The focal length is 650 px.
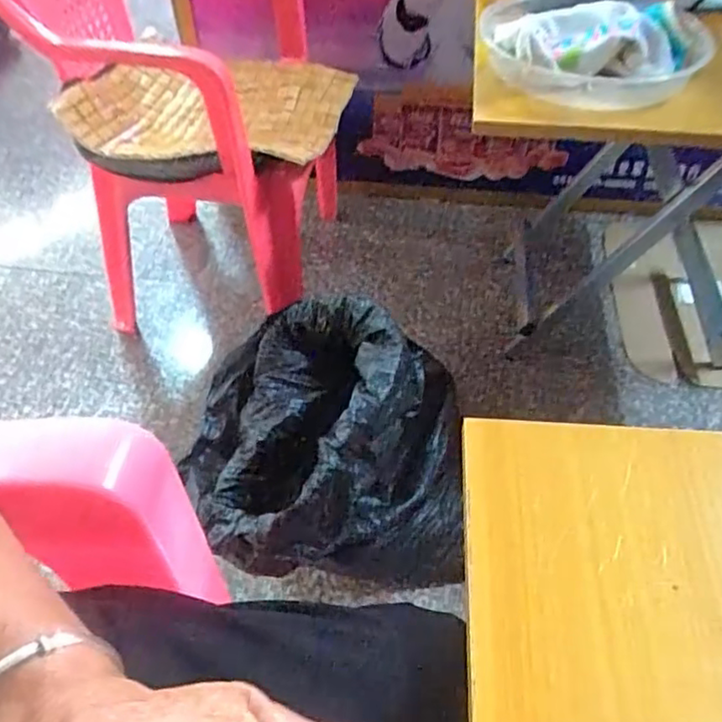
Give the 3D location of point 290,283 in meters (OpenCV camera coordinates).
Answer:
(-0.105, -0.117, 0.981)

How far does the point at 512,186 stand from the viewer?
1384 mm

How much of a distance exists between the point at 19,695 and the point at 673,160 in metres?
1.385

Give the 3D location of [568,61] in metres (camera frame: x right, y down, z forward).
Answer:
(0.213, -0.306, 0.665)

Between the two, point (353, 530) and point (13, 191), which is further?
point (13, 191)

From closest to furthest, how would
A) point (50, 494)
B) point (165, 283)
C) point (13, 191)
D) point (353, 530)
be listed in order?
point (50, 494) → point (353, 530) → point (165, 283) → point (13, 191)

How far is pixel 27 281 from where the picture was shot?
1.299 meters

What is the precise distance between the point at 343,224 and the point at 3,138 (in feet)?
3.041

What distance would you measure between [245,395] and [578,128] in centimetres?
46.7

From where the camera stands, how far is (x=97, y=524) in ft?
1.170

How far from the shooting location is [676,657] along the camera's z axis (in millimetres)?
280

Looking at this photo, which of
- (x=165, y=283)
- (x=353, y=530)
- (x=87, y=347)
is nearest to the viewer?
(x=353, y=530)

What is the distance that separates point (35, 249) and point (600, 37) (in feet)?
3.915

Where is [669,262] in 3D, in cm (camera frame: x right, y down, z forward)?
(60.4, -19.3, 125.8)

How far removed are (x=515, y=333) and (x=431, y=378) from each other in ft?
0.963

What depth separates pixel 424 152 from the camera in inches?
54.68

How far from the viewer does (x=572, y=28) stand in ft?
2.270

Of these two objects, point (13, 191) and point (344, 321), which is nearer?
point (344, 321)

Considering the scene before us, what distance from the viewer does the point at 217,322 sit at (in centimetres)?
119.9

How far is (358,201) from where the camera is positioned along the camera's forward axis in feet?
4.886

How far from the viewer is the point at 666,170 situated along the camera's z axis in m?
1.289

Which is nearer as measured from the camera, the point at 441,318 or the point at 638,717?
the point at 638,717

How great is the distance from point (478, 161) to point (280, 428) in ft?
2.856
